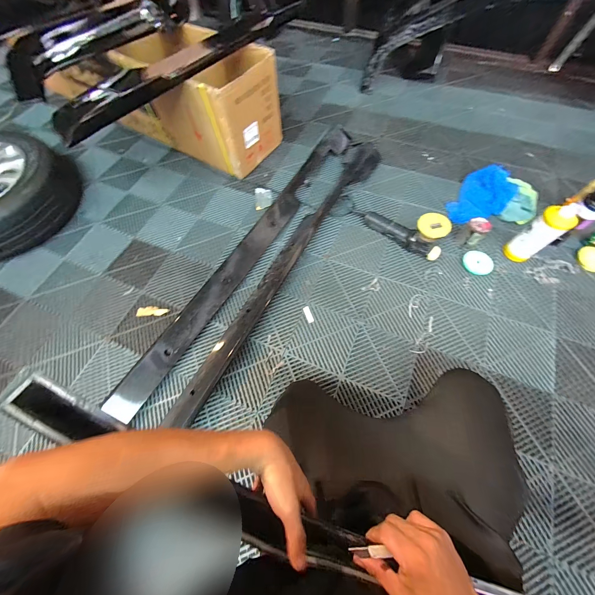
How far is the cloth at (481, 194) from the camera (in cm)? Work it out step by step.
Opposite edges: (501, 166), (456, 224)
Actual span ~ 29.8 cm
Apparent span = sqrt((501 - 456)**2 + (224 - 166)**2) = 73 px
Focal length ~ 250 px
Distance = focal length * actual span / apparent span = 250 * 29.8 / 73 = 102.1 cm
